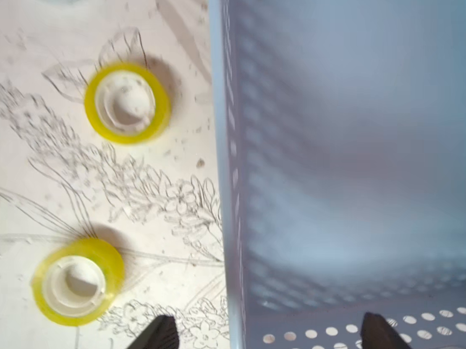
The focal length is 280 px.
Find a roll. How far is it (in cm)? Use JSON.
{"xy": [78, 278], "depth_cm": 19.3}
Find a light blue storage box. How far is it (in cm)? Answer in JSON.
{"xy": [417, 70], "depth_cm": 21.8}
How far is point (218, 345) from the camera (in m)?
0.21
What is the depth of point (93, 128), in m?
0.17
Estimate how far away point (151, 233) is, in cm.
19.9
